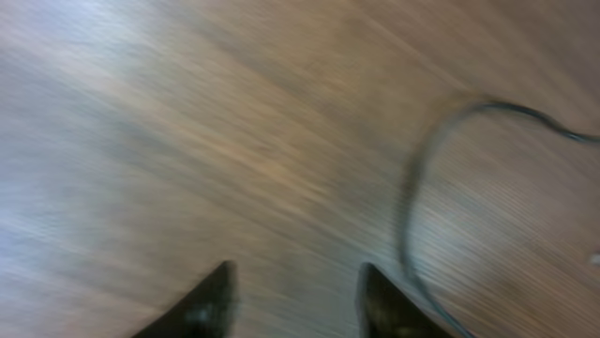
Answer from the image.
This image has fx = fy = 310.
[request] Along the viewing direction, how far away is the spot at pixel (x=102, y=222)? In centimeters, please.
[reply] ~14.6 cm
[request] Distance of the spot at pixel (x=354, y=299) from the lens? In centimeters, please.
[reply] ~18.5 cm
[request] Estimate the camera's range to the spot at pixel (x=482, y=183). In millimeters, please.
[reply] ~188 mm
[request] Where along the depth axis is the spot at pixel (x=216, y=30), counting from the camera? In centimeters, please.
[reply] ~14.0 cm
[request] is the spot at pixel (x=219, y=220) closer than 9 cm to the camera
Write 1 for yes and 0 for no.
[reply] 0
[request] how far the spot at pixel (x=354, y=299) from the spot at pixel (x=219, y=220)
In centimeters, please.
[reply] ~9.6 cm
